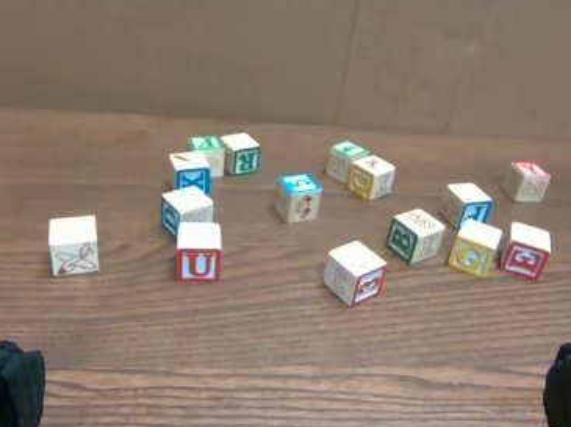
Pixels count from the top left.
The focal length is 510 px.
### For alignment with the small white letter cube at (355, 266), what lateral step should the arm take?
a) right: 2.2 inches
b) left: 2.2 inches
a) right: 2.2 inches

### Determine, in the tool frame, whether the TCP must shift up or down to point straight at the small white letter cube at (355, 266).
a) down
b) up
a) down

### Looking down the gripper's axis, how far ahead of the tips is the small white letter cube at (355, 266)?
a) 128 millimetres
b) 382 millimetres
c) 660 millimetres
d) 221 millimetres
d) 221 millimetres

